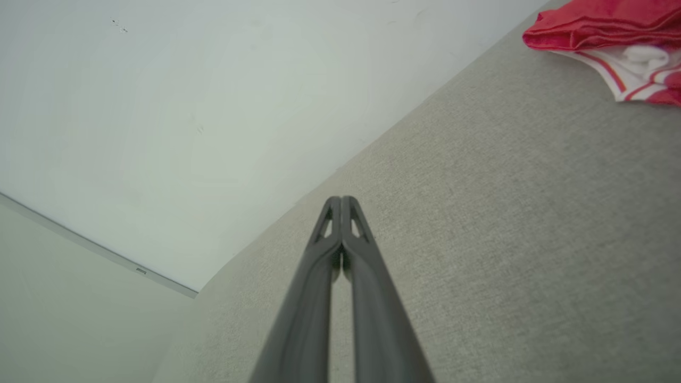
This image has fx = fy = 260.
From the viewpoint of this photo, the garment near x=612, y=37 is 17.4 cm away.
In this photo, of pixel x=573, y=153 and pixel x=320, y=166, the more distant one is pixel x=320, y=166.
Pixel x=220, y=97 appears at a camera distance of 61.8 cm.
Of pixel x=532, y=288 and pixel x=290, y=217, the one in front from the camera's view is pixel x=532, y=288.
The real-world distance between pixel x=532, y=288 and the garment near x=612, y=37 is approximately 18.7 cm.
